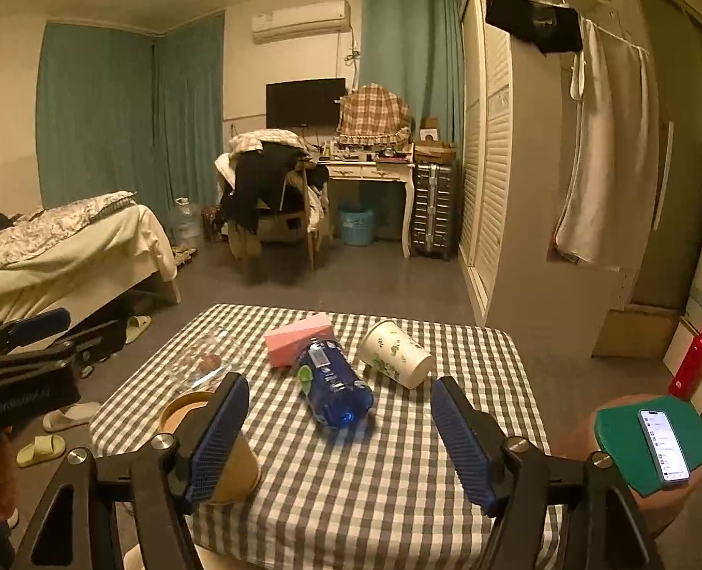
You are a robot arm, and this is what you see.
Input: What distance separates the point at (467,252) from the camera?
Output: Around 1.990 meters.
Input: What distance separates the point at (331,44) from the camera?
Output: Around 2.164 meters.
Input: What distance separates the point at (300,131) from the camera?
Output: Around 2.509 meters.
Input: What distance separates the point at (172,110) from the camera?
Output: Around 2.723 meters.
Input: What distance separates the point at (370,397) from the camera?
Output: Around 0.334 meters.
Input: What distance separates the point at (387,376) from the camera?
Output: Around 0.401 meters.
